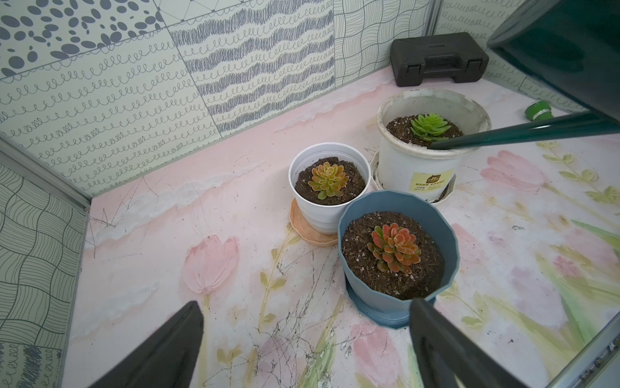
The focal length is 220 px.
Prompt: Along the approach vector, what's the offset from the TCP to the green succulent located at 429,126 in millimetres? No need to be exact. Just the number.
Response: 312

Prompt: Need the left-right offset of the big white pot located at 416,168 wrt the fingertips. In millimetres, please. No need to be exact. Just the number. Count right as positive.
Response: +177

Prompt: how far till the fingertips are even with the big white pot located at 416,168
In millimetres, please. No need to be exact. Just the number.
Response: 263

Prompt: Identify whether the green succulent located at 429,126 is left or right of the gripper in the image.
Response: right

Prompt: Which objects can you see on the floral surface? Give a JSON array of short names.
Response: ["blue pot with red succulent", "white pot with yellowish succulent", "white pot with green succulent", "black case with handle", "small green object"]

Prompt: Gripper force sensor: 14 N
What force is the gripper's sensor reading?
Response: 14 N

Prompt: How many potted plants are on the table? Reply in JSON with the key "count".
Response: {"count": 3}

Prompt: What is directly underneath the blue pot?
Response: The blue pot is sitting on a blue saucer.

